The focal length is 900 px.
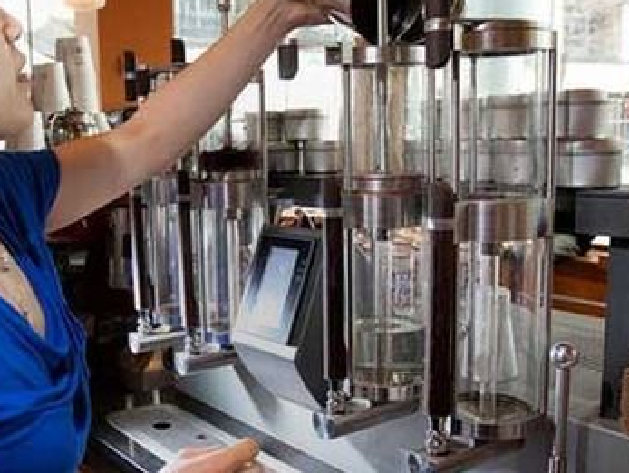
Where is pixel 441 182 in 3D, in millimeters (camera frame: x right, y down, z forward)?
(139, -59, 1018)

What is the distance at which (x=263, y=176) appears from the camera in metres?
1.47

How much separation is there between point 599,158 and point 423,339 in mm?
299

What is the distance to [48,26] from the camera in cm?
471

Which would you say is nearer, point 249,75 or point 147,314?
point 249,75

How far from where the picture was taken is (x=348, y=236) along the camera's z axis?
116 cm

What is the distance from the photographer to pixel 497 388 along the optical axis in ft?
3.72

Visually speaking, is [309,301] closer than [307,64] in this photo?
Yes

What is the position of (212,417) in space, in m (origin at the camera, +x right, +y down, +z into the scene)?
(-0.20, 0.35, 1.72)

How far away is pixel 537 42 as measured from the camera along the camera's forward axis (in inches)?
39.8

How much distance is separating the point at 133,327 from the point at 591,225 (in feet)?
3.65

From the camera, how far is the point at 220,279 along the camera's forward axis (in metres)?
1.57

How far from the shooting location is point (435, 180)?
1.03 metres

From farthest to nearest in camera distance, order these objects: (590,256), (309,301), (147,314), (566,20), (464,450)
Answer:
1. (566,20)
2. (590,256)
3. (147,314)
4. (309,301)
5. (464,450)

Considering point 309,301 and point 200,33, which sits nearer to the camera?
point 309,301

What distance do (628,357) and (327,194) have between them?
399mm

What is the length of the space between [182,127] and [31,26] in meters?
3.72

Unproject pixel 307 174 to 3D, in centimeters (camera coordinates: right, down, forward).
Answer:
(-1, -10, 150)

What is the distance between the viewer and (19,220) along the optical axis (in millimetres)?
1005

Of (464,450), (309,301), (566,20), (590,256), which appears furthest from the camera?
(566,20)

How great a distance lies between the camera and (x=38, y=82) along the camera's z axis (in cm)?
219

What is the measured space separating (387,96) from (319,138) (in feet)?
1.20

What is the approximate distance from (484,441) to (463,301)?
0.17 m
